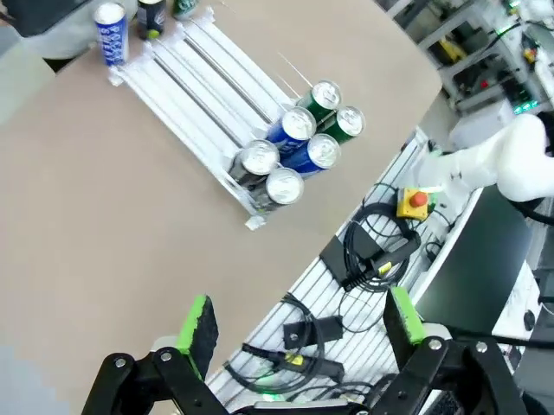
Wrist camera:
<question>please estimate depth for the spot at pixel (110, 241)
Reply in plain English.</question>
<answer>Approximately 46 cm.</answer>
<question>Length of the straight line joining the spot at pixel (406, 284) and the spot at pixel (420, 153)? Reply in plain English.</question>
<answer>40 cm or so.</answer>
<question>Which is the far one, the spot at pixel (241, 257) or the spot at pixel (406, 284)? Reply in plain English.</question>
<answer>The spot at pixel (406, 284), by depth.</answer>
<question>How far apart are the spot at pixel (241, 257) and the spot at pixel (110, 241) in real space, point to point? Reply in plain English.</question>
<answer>That's roughly 23 cm.</answer>
